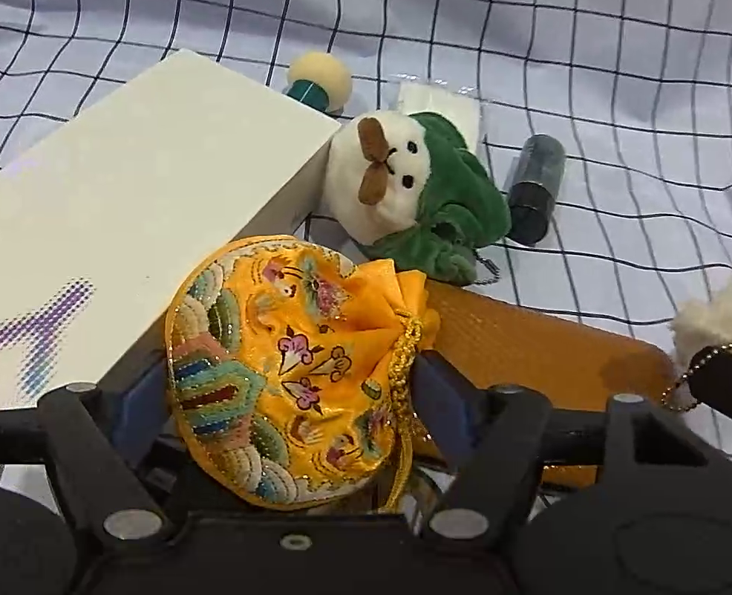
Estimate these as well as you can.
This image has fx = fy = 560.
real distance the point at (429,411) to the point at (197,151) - 0.140 m
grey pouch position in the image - Not found
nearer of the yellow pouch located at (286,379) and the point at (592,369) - The yellow pouch located at (286,379)
